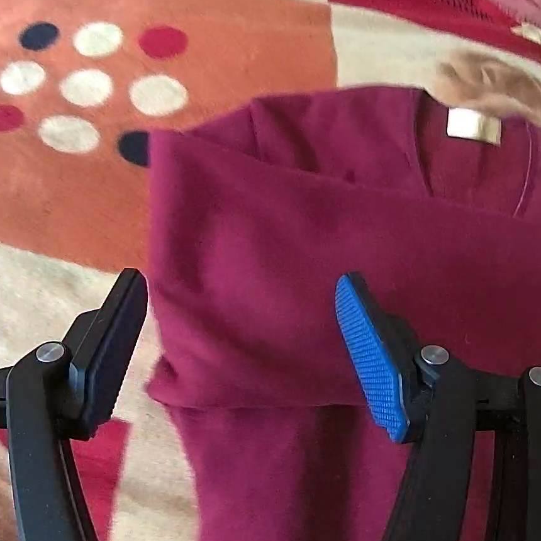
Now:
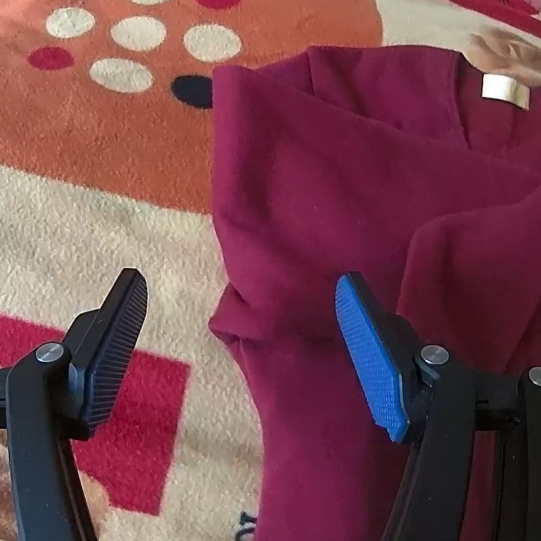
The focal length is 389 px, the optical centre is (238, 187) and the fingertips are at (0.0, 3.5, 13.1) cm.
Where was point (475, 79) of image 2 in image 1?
[439, 116]
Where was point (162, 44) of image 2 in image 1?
[108, 99]
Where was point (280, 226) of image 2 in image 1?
[209, 298]
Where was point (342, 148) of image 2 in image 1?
[279, 210]
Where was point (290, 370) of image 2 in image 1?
[218, 437]
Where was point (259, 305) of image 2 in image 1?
[188, 377]
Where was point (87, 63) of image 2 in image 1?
[37, 121]
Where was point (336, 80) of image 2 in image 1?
[281, 132]
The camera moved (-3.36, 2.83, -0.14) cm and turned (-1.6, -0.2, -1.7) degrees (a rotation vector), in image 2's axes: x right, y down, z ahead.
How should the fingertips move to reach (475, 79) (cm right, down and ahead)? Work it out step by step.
Match in image 1: (439, 116)
Lens distortion: too large to triangulate
Depth ≈ 24.7 cm
Right of the camera ≈ 17.9 cm
Down from the camera ≈ -8.2 cm
From the fingertips = (right, down, depth) - fingertips = (17.9, -8.2, 24.7) - (0.0, 3.5, 13.1) = (17.9, -11.7, 11.6) cm
Between the fingers? no
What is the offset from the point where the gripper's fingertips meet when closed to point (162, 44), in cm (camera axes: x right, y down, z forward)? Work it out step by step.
Match in image 1: (108, 99)
Lens distortion: small
With the camera's turn undone = (108, 99) rotated by (1.6, 0.2, 1.7) degrees = (111, 84)
Shift in x = 111 - 162 = -51 px
Pixels from centre = 111 - 238 = -127 px
Depth = (focal length · move right - pixels from centre · move ahead) / shift = (389 · (-3.36) - (-127) · (-0.14)) / (-51) = (-1307.04 - 17.78) / (-51) = -1324.82 / (-51) = 26.0 cm
Right of the camera ≈ -5.4 cm
Down from the camera ≈ -10.2 cm
From the fingertips = (right, down, depth) - fingertips = (-5.4, -10.2, 26.0) - (0.0, 3.5, 13.1) = (-5.4, -13.7, 12.9) cm
Between the fingers? no
